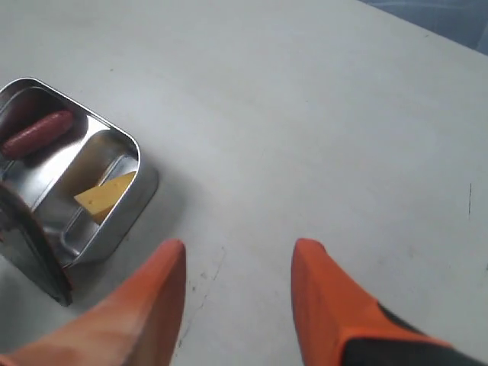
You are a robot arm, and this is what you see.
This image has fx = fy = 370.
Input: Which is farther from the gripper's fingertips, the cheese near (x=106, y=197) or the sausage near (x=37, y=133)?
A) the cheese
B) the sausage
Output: B) the sausage
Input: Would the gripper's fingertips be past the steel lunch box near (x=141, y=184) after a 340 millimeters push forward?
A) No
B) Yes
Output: B) Yes
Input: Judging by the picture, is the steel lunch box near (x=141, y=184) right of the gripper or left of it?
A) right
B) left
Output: B) left
